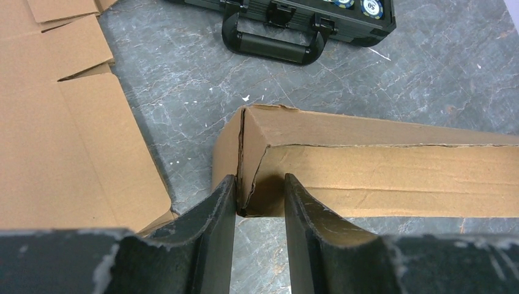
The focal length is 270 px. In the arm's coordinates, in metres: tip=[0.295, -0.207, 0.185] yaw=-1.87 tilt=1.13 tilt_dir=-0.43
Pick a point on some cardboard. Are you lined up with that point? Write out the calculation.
Cardboard: pixel (379, 168)
Going straight down, the gripper lands at: (260, 180)
Gap right in the image ≈ 0.076 m
Gap up in the image ≈ 0.009 m
Image right, in the arm's axes = (cos(yaw), sin(yaw)) = (cos(-1.87), sin(-1.87)) = (-0.295, -0.956)
Image up, in the arm's axes = (-sin(yaw), cos(yaw)) = (0.956, -0.295)
Move = gap right × image right + gap up × image up = 0.076 × (-0.295, -0.956) + 0.009 × (0.956, -0.295) = (-0.014, -0.075) m
New position = tip + move = (0.295, -0.207) + (-0.014, -0.075) = (0.281, -0.282) m
Length of the move = √((-0.014)² + (-0.075)²) = 0.076 m
Lined up (within 0.02 m)? 0.076 ≥ 0.02, so no
